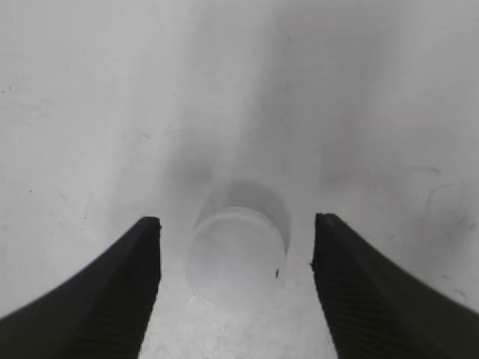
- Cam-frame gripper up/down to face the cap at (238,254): Down.
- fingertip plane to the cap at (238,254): 1.3 centimetres.
